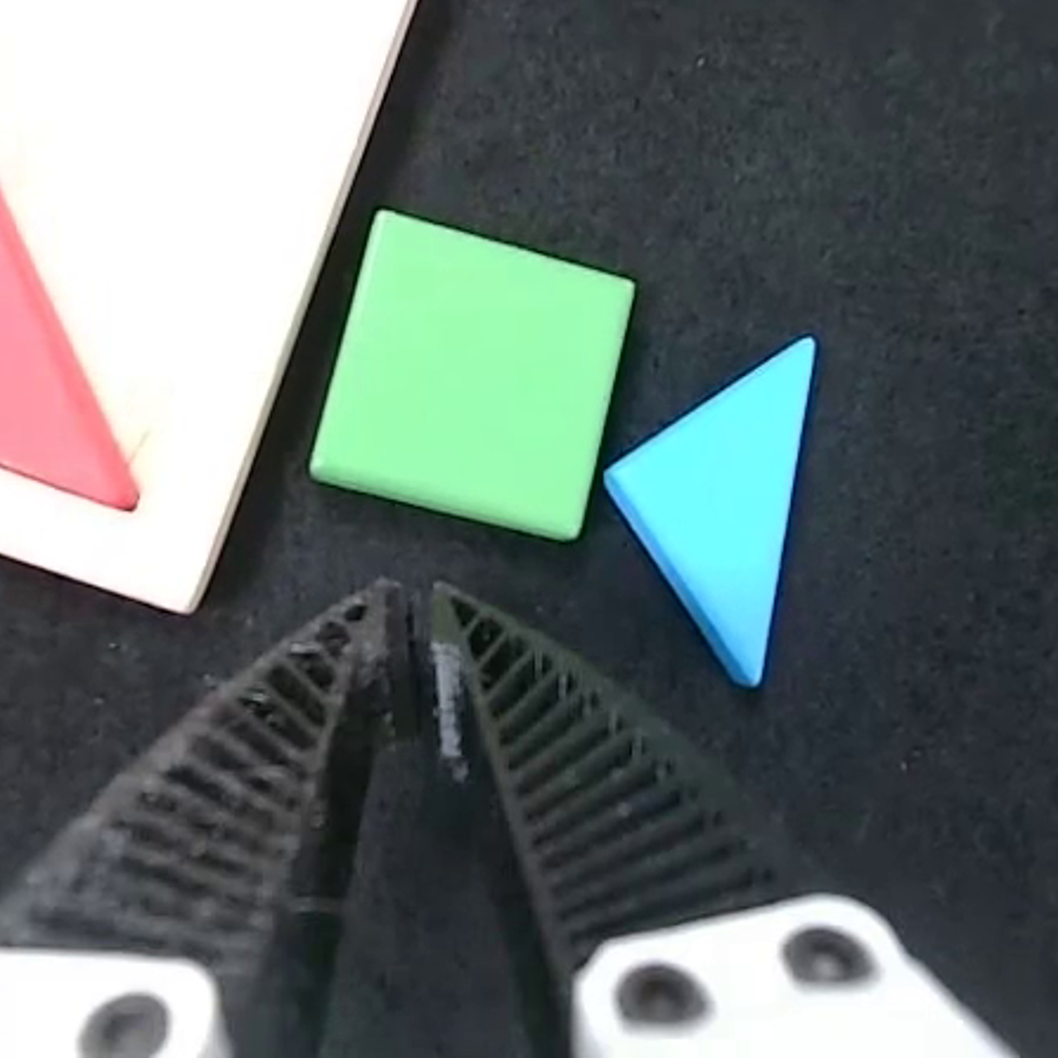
### For the green square, the stationary target, which direction must the blue triangle be moved horizontally in the image?
Left.

### Hey, can you tell me if the green square is narrower than 60 mm?
Yep.

